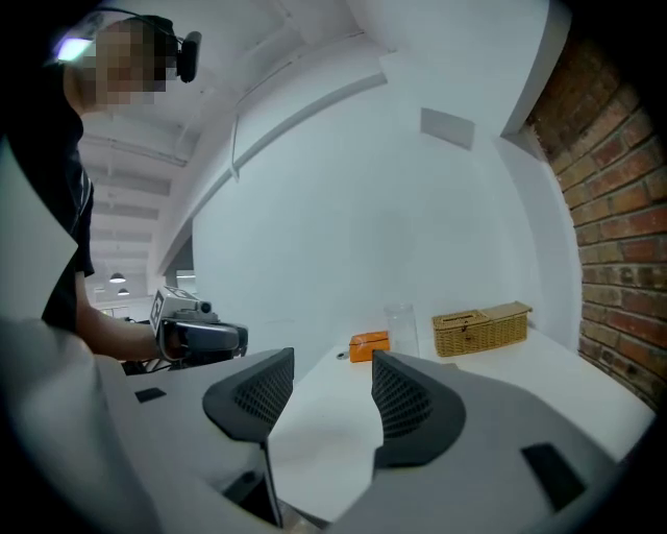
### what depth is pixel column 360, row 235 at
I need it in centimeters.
64.7

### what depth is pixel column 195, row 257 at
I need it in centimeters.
137.7

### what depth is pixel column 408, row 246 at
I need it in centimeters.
56.9

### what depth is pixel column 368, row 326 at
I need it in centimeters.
63.9

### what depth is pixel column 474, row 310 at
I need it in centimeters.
44.9

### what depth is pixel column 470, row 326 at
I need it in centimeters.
34.9

